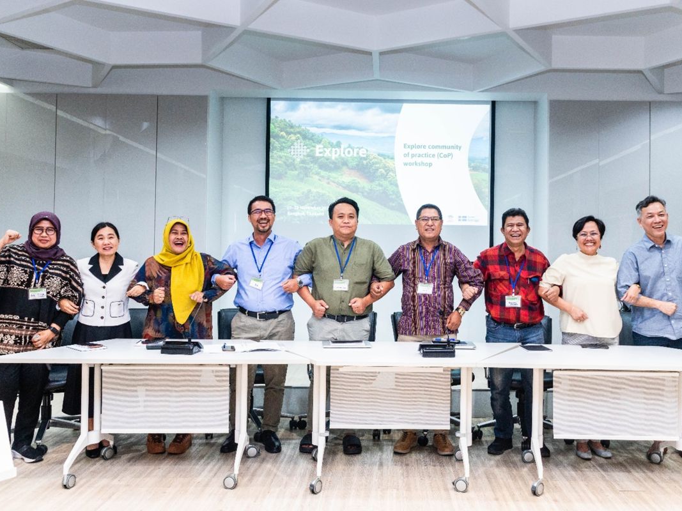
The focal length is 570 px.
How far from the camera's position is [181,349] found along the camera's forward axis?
330 cm

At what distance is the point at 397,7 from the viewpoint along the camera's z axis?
5155 millimetres

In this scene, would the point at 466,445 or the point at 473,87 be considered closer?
the point at 466,445

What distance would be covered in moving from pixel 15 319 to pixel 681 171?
6.24 metres

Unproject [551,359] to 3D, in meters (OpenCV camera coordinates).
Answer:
(1.16, 0.58, 3.15)

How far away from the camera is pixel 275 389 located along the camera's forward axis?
3.96 metres

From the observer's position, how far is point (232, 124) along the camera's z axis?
6.57 metres

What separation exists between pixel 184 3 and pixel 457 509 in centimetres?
415

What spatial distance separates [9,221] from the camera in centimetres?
612

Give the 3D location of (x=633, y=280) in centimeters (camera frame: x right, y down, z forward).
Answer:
(197, 17, 382)

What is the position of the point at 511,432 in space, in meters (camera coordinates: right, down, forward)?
(1.14, 1.18, 3.82)

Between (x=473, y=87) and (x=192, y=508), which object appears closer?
(x=192, y=508)

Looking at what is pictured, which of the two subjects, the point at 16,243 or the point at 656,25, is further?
the point at 16,243

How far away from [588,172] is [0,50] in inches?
244

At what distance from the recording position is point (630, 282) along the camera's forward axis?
382cm

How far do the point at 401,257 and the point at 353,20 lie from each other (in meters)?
2.50

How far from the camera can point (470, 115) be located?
644 centimetres

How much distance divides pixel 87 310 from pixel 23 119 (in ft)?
11.2

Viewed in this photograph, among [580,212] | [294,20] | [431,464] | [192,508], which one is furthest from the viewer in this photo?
[580,212]

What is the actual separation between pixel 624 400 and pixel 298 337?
13.1 ft

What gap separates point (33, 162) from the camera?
6145 mm

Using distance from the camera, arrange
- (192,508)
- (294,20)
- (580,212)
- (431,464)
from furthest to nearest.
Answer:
(580,212) > (294,20) > (431,464) > (192,508)

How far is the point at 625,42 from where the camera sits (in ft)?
18.2
